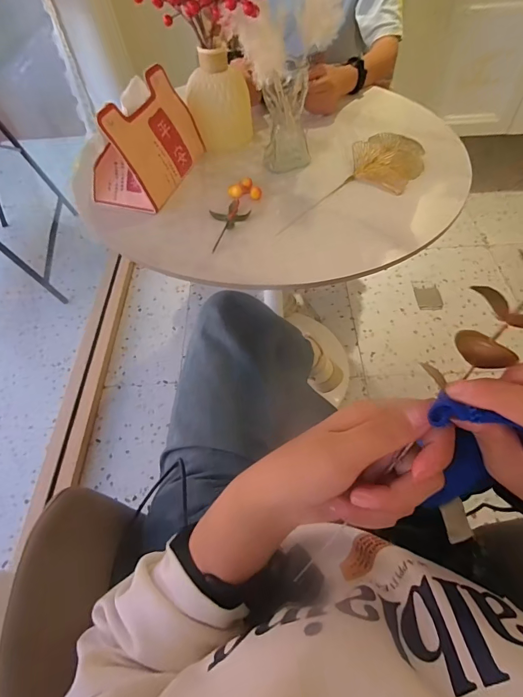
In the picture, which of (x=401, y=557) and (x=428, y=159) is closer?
(x=401, y=557)

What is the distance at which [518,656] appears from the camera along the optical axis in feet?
0.624

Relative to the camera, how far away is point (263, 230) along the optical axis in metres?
0.589

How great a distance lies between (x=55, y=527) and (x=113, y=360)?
97.5 cm

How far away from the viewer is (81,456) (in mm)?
1118

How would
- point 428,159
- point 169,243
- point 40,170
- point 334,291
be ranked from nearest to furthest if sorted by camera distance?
point 169,243, point 428,159, point 334,291, point 40,170

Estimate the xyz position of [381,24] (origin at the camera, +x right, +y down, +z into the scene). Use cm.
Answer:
(27.2, -73.2, 89.8)

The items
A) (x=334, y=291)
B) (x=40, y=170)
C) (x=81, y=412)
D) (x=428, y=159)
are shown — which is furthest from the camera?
(x=40, y=170)

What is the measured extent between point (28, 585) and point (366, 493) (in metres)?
0.346

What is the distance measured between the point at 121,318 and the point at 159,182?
89.7 centimetres

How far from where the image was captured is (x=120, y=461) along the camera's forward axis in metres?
1.134

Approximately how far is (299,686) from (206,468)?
1.020ft

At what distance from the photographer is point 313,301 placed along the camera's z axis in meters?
1.468

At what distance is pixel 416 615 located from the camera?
0.228 m

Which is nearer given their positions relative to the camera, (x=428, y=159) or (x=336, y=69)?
(x=428, y=159)

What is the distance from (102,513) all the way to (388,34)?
43.88 inches

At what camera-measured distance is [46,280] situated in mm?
1462

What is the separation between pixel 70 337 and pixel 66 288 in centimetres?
26.6

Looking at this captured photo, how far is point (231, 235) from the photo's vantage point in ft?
1.903

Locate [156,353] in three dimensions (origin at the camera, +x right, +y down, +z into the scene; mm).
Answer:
(-355, 16, 1338)

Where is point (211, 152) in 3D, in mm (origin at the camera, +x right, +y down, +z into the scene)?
(-92, -361, 732)

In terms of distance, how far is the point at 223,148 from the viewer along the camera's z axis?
735 millimetres

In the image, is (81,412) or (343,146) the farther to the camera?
(81,412)
